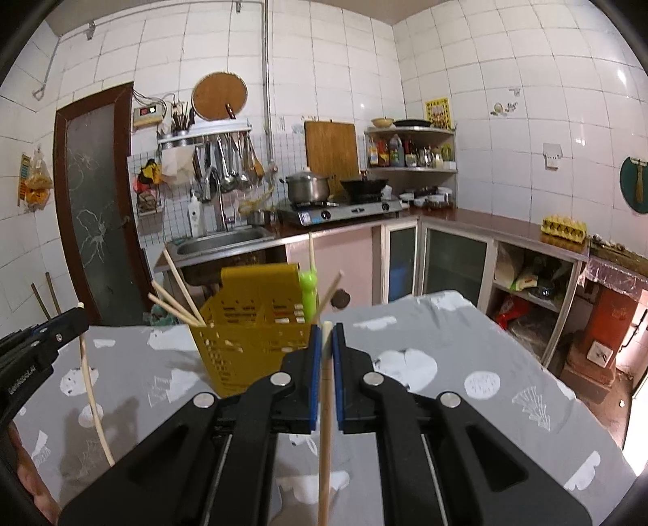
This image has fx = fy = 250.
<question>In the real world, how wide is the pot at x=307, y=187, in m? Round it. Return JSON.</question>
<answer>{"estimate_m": 0.23}</answer>
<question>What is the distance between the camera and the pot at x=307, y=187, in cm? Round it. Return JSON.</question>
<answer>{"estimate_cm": 130}</answer>
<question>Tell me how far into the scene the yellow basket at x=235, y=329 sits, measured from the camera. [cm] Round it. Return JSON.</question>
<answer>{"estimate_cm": 25}</answer>
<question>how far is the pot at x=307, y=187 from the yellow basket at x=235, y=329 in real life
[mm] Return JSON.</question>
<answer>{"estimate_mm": 1161}</answer>
